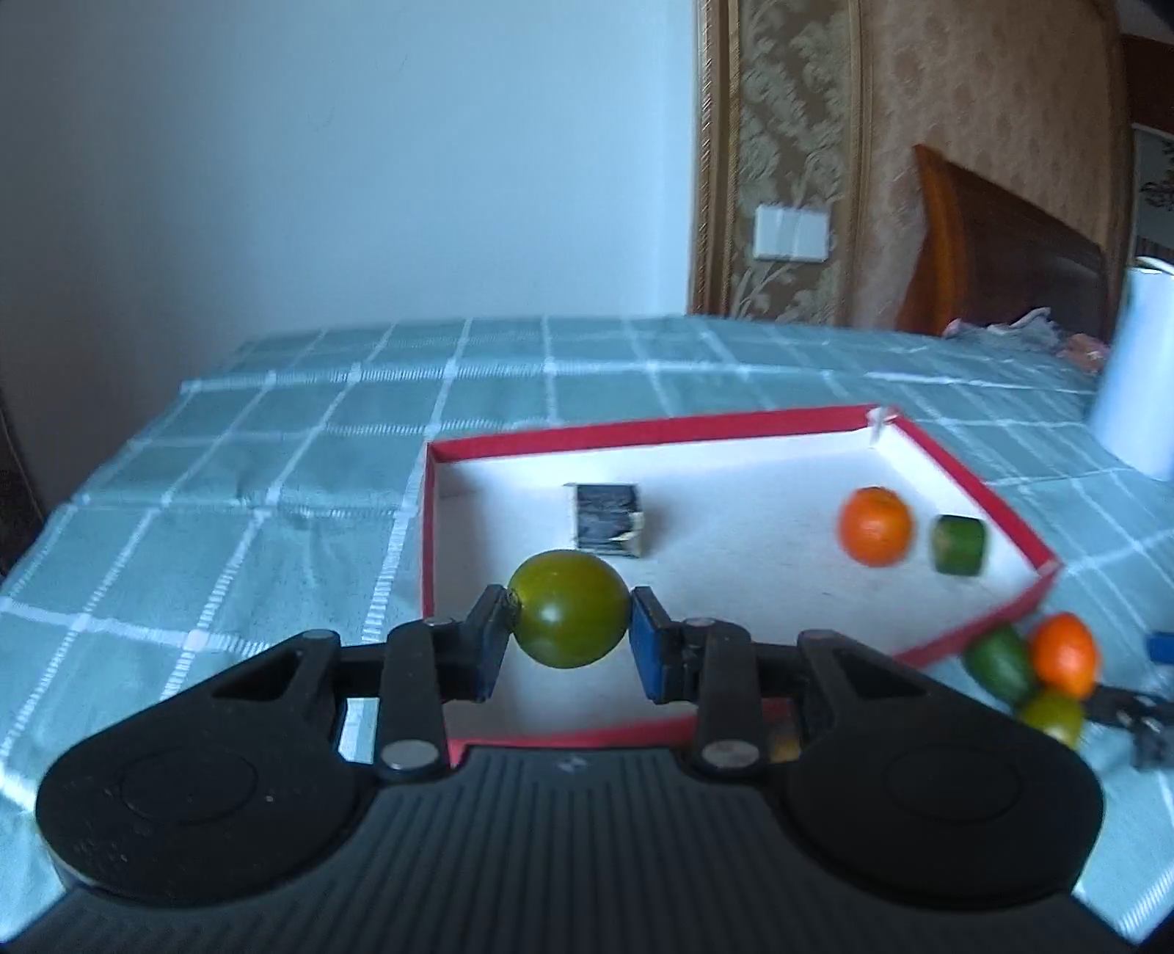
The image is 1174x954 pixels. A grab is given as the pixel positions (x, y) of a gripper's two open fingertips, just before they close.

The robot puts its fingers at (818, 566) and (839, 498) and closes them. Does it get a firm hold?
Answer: No

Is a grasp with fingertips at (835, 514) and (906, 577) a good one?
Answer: Yes

